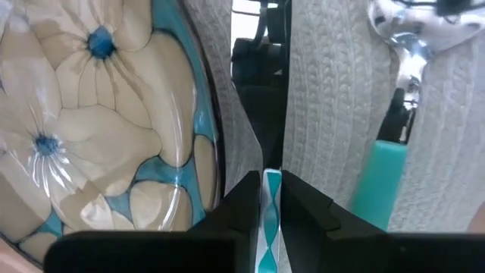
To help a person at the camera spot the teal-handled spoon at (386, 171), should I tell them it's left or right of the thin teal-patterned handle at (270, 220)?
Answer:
right
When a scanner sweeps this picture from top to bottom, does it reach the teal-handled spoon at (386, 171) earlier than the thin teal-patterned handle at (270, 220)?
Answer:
yes
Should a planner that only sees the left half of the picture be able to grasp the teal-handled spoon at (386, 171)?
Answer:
no
